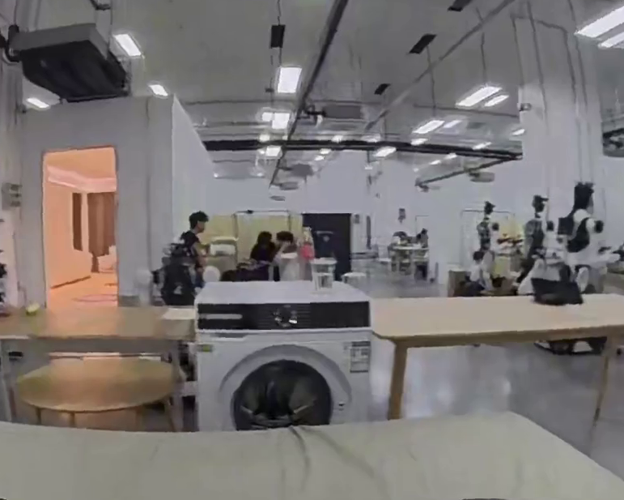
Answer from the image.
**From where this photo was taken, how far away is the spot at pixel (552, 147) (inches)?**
243.2 in

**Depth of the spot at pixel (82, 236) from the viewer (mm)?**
6618 mm

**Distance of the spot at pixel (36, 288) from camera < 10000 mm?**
Yes

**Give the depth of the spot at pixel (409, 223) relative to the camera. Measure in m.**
8.019 m

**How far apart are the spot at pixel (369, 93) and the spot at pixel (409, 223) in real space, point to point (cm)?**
277.2 cm

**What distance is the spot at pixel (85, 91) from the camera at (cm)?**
568.6 cm

